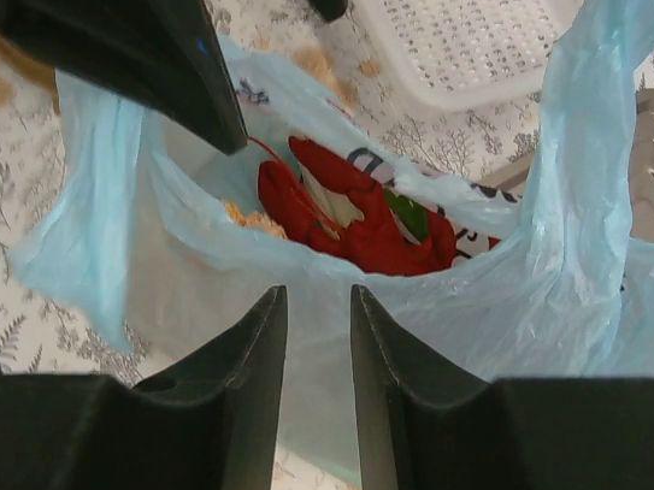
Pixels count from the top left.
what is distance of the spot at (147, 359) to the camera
377 mm
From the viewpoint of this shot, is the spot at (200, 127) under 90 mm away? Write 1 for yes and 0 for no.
0
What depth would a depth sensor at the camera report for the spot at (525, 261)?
167 mm
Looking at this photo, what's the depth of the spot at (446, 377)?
79 mm
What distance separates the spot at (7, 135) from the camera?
405 mm
